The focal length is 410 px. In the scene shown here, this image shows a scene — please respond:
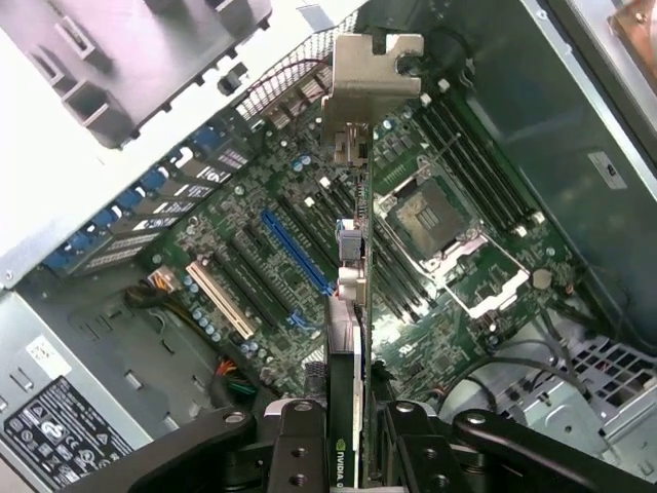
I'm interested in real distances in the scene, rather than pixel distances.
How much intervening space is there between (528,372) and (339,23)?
36.5 cm

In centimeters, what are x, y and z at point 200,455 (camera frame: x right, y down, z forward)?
(-2.7, 4.4, 8.6)

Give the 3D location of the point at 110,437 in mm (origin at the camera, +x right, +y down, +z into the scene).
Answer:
(-131, 112, 241)

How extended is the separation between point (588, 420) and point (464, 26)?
317mm

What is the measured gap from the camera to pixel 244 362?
0.375 meters

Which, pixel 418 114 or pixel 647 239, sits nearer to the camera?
pixel 647 239

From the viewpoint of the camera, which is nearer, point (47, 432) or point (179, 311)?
point (47, 432)

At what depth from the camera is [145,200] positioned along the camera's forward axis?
262 millimetres

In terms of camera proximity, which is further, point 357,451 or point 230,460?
point 357,451

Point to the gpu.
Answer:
[351, 308]

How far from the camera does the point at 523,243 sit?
38.2cm

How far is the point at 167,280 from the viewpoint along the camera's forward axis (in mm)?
357

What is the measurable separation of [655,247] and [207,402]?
1.133 feet

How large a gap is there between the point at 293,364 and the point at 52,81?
33.1 cm

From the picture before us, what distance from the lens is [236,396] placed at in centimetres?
34.2

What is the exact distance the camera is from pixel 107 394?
23.8cm

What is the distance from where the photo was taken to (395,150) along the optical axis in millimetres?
367

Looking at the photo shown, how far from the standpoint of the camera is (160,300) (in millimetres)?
329
